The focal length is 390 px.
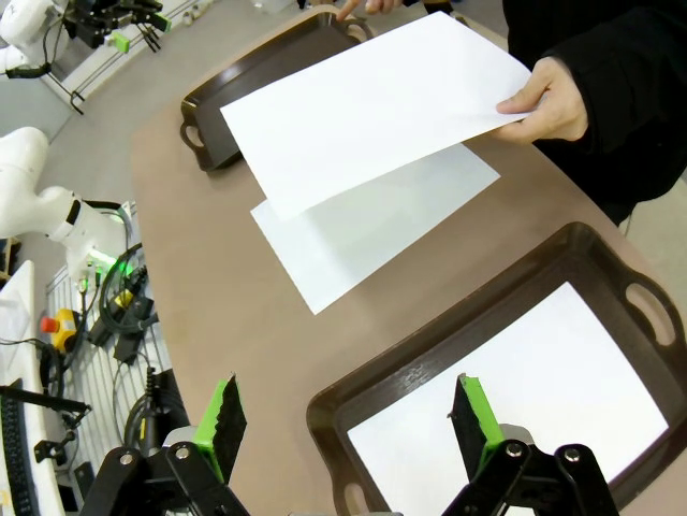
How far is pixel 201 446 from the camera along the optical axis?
102 millimetres

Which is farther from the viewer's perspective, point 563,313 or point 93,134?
point 93,134

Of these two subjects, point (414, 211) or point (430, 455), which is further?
point (414, 211)

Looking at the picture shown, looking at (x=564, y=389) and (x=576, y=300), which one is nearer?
(x=564, y=389)

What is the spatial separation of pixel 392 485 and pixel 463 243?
0.288 meters

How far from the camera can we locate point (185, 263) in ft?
1.911

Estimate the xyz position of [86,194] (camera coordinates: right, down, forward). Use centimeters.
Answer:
(-198.7, -58.7, 247.5)

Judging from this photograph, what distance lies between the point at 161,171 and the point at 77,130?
3569 mm

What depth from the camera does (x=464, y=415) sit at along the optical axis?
0.388 ft

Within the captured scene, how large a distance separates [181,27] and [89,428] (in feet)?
13.226

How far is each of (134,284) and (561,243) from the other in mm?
804

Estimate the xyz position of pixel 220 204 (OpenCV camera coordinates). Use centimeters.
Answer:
(-20.5, -10.8, 60.9)

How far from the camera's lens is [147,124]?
81.6cm

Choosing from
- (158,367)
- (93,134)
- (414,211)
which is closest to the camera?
(414,211)

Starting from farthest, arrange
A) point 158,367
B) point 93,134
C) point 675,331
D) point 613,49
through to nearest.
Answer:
point 93,134
point 158,367
point 675,331
point 613,49

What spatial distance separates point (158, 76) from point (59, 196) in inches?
114.03

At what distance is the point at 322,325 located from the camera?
468 millimetres

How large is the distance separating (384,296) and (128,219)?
2.402 ft

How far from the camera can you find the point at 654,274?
336 millimetres

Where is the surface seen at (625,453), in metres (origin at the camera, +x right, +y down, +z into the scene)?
(0.291, 0.189, 0.295)

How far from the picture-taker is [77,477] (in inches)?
25.78

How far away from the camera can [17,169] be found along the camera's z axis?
539mm

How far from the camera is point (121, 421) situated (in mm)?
669
